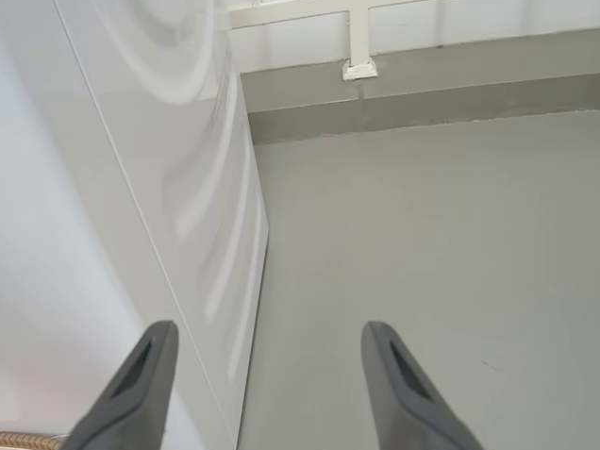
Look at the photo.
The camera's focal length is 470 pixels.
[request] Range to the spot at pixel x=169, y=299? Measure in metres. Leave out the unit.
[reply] 0.316
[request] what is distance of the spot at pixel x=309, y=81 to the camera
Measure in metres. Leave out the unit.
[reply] 1.065
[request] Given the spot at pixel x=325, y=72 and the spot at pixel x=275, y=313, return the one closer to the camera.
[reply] spot at pixel x=275, y=313
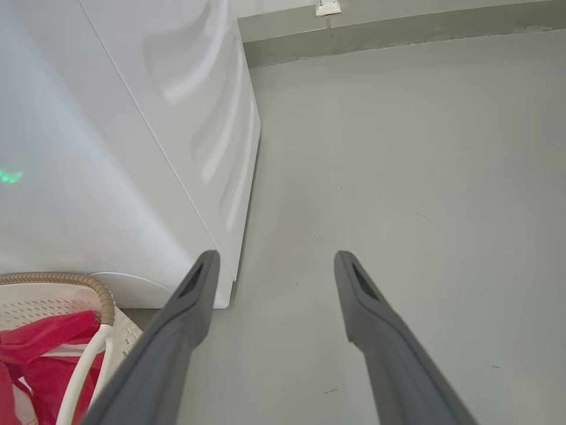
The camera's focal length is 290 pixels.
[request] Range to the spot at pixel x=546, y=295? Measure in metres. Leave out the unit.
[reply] 0.342
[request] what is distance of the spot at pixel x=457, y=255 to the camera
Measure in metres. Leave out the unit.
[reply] 0.390
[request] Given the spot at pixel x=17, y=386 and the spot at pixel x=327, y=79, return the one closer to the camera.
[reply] spot at pixel x=17, y=386
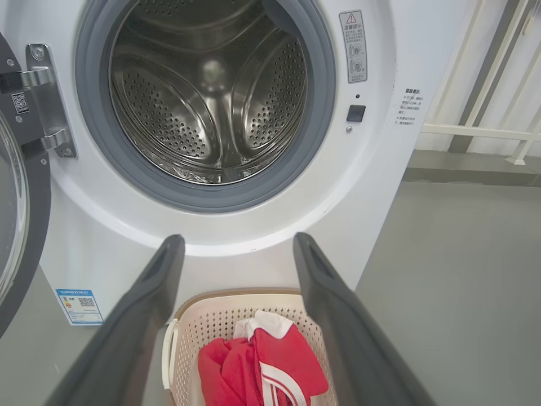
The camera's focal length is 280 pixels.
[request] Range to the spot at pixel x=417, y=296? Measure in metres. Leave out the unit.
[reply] 0.742
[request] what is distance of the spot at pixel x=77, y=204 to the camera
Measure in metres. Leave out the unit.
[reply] 0.377
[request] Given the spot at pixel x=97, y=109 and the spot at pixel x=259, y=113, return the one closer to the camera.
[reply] spot at pixel x=97, y=109
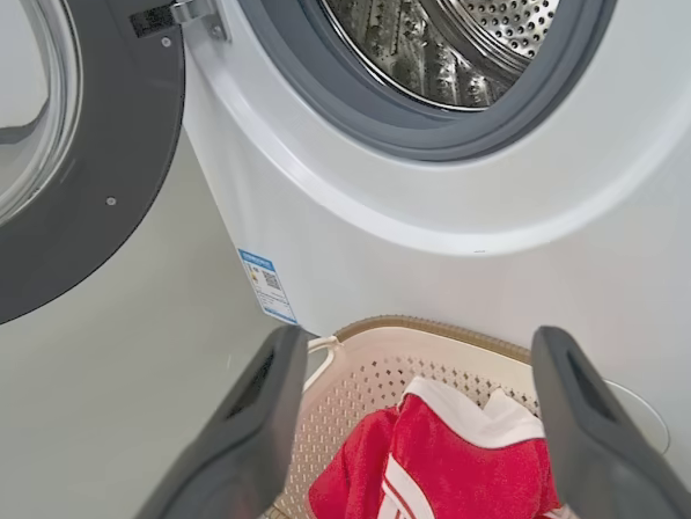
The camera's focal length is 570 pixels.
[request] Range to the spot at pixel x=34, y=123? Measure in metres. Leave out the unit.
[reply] 0.481
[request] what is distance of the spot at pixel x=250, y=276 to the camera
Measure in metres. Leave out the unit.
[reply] 0.759
